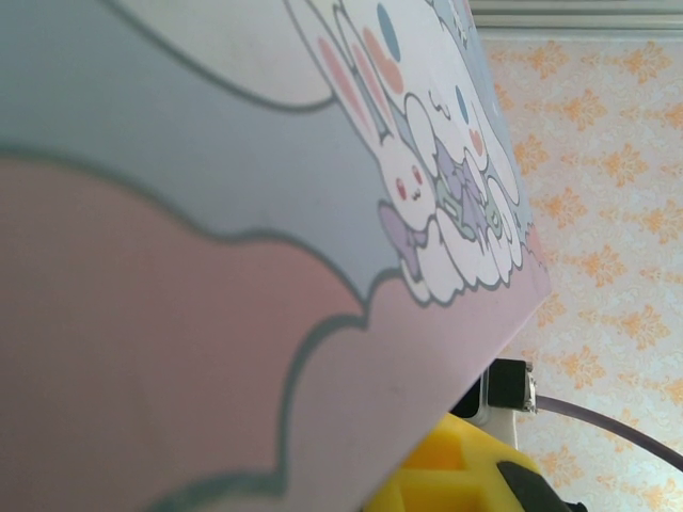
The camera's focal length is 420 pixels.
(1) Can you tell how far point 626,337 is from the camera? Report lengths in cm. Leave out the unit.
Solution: 56.1
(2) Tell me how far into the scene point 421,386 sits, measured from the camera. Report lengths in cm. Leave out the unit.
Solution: 7.3
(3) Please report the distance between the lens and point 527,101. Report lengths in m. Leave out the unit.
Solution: 0.619
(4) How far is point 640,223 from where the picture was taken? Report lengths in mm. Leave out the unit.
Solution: 563
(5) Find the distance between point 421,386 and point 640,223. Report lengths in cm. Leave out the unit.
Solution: 63.5
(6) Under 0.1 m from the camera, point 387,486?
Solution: yep
